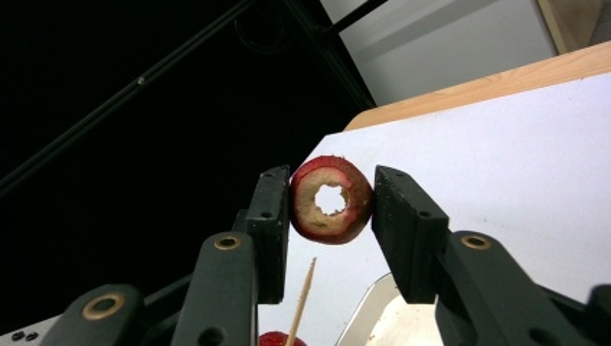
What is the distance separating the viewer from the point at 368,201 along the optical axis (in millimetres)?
89

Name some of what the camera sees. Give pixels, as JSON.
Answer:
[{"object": "cored red fruit ring", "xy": [332, 199]}]

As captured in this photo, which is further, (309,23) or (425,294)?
(309,23)

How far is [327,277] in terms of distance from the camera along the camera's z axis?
12.42 inches

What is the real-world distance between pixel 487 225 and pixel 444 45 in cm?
142.9

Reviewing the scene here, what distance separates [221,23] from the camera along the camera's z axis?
1.247m

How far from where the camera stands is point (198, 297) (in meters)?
0.053

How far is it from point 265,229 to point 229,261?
12mm

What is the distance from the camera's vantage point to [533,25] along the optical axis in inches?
46.79

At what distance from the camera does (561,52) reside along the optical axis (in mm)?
1183

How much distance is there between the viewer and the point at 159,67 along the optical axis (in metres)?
1.128

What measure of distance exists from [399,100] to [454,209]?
158.4 cm

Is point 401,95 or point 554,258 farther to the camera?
point 401,95

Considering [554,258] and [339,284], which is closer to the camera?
[554,258]

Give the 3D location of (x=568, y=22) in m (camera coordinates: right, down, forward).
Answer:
(0.965, -0.551, 1.141)

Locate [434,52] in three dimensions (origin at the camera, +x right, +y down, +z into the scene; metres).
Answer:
(0.612, -0.567, 1.473)

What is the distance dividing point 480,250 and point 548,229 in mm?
191

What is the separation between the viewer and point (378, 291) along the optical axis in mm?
241
